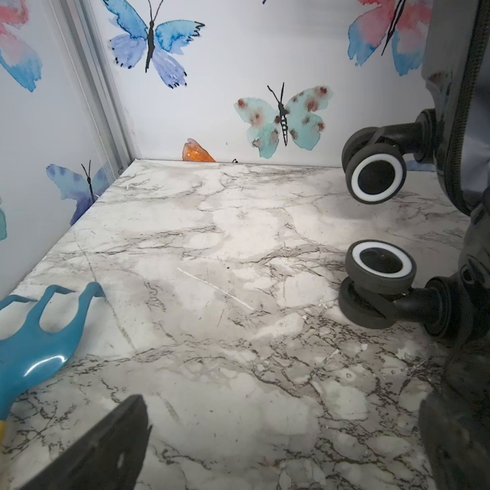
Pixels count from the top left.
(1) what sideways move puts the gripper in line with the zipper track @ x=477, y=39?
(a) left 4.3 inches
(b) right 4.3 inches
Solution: b
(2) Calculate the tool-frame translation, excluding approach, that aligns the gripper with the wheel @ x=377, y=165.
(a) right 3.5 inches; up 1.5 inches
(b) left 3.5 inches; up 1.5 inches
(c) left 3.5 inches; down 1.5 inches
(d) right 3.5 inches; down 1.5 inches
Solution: a
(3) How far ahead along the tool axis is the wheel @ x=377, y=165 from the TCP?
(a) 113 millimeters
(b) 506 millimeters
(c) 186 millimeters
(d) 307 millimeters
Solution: c
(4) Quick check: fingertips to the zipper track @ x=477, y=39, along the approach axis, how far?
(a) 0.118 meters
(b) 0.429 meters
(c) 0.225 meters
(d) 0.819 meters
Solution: a
